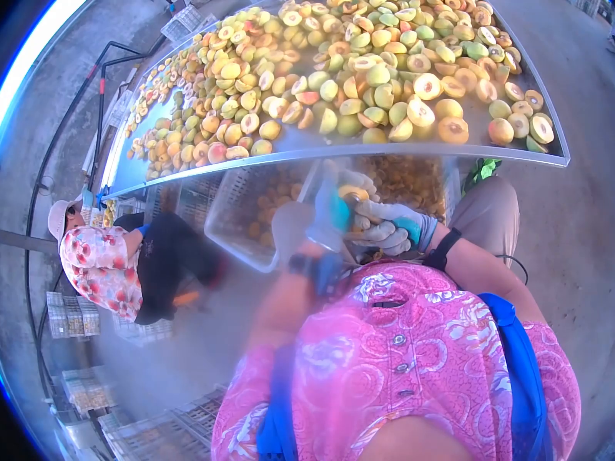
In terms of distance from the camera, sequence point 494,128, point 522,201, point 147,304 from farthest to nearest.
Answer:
point 147,304, point 522,201, point 494,128

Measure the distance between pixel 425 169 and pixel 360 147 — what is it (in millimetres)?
354

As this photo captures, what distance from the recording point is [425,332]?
21.2cm

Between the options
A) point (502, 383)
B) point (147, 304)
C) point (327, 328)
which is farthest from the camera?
point (147, 304)

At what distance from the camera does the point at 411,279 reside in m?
0.32

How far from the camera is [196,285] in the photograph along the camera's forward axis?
1181 mm

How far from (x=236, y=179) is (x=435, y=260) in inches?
29.62

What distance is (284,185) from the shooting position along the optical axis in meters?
0.95

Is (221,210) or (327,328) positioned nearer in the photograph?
(327,328)

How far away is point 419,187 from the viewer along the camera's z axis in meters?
0.66

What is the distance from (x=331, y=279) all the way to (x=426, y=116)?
0.36 meters

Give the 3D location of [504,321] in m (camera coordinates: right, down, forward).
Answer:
(0.214, 0.101, 0.178)

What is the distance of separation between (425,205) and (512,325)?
1.753ft

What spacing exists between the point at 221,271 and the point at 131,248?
1.612ft

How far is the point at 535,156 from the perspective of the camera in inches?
11.73

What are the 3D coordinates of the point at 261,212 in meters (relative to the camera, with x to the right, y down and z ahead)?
(-0.202, -0.078, 1.029)

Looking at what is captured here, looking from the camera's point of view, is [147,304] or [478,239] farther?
[147,304]

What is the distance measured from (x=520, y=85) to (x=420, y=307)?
715 millimetres

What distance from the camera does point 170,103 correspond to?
3.183 feet

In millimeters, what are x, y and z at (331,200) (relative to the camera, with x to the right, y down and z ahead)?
(39, -49, 390)

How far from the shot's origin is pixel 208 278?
116.1cm

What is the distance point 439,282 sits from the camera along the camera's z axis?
31.4cm

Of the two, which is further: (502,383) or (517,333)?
(517,333)
